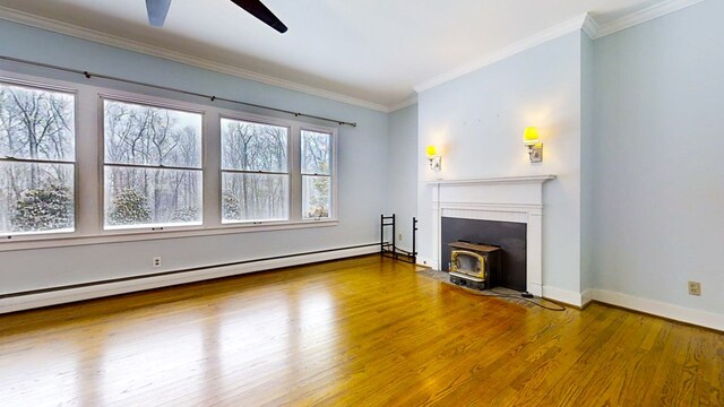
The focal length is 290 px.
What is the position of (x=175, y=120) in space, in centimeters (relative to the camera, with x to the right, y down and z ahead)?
(-237, -106, 366)

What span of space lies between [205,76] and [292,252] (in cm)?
278

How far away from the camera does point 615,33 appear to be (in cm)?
294

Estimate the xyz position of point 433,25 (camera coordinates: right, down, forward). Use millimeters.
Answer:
(748, -1854, 2988)

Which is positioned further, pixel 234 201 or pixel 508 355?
pixel 234 201

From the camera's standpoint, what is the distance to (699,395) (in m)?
1.65

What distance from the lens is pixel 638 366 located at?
193cm

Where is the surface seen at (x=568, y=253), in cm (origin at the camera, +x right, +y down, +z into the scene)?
(215, 53, 300)

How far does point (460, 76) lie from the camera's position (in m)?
4.00

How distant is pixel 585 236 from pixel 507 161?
3.77 feet

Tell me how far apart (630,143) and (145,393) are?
4452mm

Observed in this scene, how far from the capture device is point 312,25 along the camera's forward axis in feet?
9.77

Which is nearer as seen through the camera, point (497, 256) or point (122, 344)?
point (122, 344)

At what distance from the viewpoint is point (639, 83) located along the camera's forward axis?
2809mm

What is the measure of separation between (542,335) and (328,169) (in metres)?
3.80

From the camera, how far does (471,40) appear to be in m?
3.28

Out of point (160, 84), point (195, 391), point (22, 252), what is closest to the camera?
point (195, 391)

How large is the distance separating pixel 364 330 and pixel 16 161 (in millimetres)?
3763

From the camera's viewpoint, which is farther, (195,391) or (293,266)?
(293,266)

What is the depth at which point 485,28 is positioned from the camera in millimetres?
3051

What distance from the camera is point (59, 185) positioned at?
302cm

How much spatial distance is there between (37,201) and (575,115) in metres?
5.55

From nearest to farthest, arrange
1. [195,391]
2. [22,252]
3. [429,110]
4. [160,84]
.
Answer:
[195,391] < [22,252] < [160,84] < [429,110]
